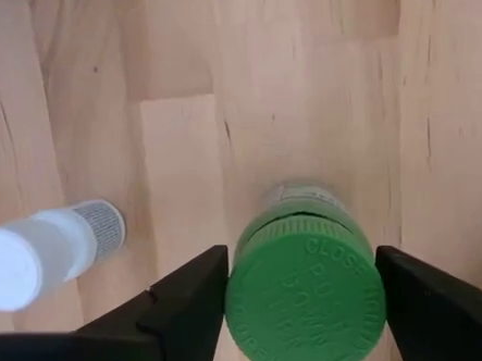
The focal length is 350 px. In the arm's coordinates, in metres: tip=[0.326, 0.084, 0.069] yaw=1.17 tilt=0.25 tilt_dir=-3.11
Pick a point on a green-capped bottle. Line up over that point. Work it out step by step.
Green-capped bottle: pixel (305, 310)
Going straight down, the gripper lands at: (307, 257)
Offset right in the image ~ 0.000 m
Offset up in the image ~ -0.008 m
Image right, in the arm's axes = (cos(yaw), sin(yaw)) = (cos(1.17), sin(1.17)) = (0.390, 0.921)
Image up, in the arm's axes = (-sin(yaw), cos(yaw)) = (-0.921, 0.390)
Move = offset right * image right + offset up * image up = 0.000 * (0.390, 0.921) + (-0.008) * (-0.921, 0.390) = (0.007, -0.003) m
Goal = tip + move = (0.326, 0.084) + (0.007, -0.003) = (0.333, 0.081) m
Distance to move = sqrt(0.007**2 + (-0.003)**2) = 0.008 m
Lined up to begin with (within 0.02 m)? 0.008 < 0.02, so yes
